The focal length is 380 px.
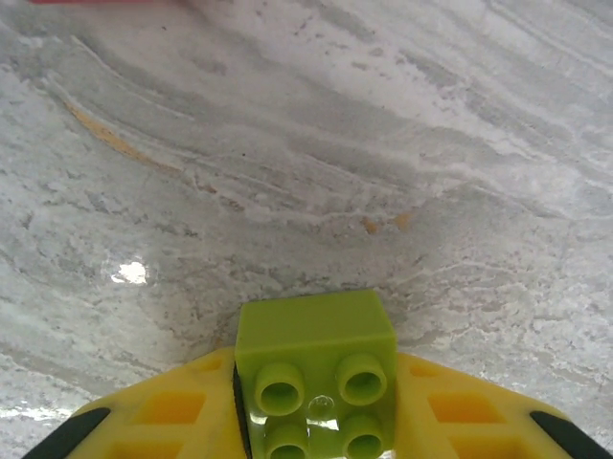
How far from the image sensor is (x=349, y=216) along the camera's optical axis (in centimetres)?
8.5

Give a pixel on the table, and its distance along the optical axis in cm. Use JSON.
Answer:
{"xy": [383, 143], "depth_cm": 8.0}

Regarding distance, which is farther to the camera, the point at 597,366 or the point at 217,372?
the point at 597,366

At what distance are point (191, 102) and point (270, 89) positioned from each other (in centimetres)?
1.6

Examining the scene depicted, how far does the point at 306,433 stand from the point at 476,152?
0.07 metres

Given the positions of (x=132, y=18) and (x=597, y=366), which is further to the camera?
(x=597, y=366)

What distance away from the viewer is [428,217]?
0.09 metres

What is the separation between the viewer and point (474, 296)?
97mm

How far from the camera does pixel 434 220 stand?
8.8 cm

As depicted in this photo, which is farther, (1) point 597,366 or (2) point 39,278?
(1) point 597,366

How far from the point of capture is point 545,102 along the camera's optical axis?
0.08 m

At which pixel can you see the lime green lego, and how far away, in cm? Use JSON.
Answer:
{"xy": [316, 367], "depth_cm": 7.5}

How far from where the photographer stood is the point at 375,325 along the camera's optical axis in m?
0.08

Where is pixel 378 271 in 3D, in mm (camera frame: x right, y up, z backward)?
(16, -10, -91)

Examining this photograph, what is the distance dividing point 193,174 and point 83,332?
0.150 ft

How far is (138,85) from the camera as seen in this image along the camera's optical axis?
0.230ft

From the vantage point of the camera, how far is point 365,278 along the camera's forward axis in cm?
9.1

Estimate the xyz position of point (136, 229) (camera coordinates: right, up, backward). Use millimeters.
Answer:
(-37, 0, -79)

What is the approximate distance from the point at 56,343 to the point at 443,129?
0.327 feet
